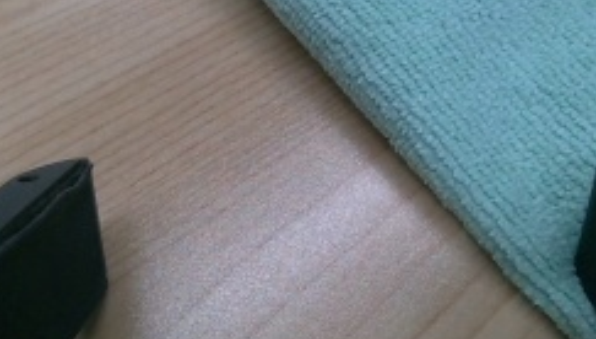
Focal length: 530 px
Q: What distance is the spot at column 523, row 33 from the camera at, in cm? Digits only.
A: 11.1
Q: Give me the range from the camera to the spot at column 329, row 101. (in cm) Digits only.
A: 11.5
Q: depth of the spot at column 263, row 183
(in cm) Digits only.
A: 10.7
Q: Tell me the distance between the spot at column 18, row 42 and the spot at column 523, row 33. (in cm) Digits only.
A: 11.0
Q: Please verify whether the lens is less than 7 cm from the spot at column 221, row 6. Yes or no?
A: no
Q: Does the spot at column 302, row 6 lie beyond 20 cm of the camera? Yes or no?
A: no
